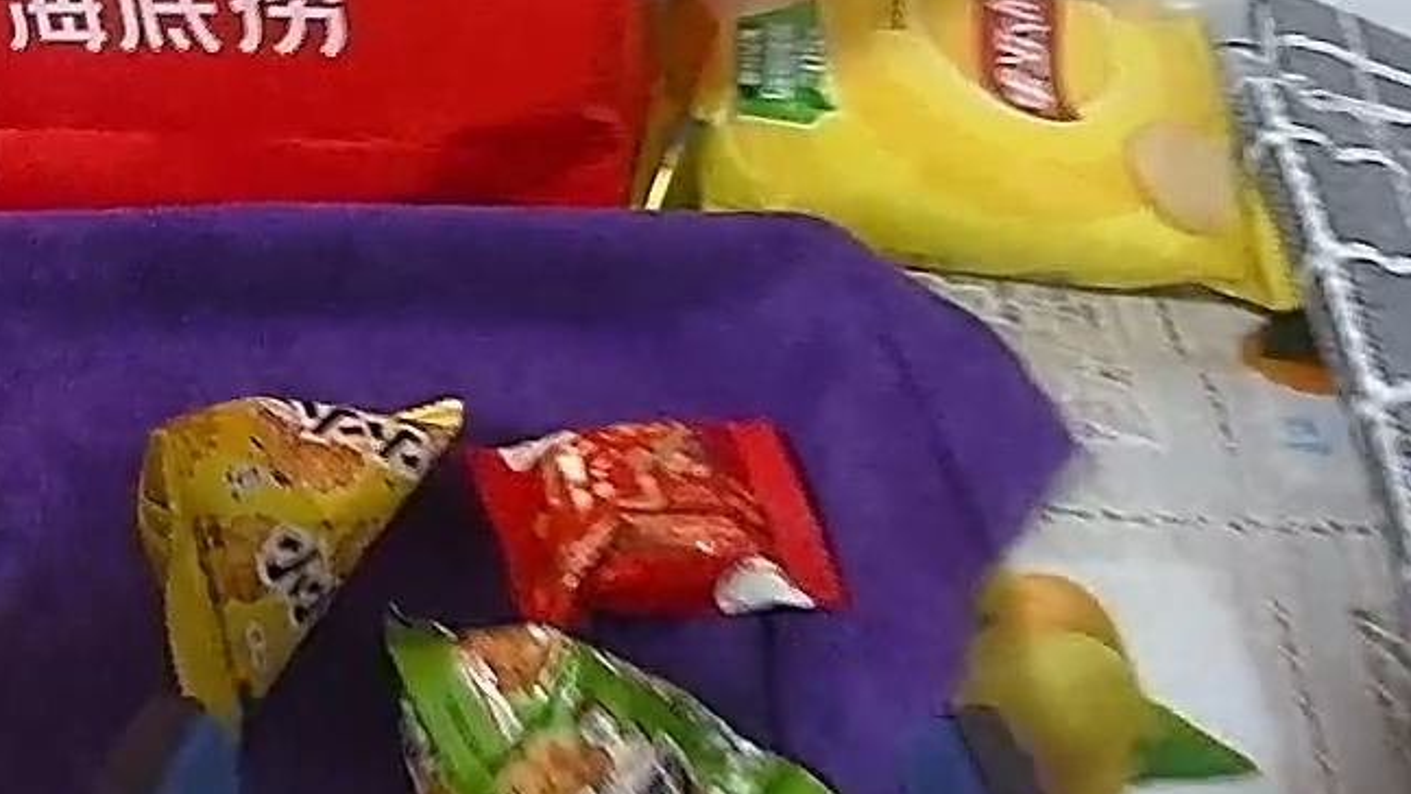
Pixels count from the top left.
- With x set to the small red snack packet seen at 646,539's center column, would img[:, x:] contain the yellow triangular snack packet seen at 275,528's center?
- no
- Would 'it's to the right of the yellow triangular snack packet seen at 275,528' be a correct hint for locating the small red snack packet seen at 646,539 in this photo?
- yes
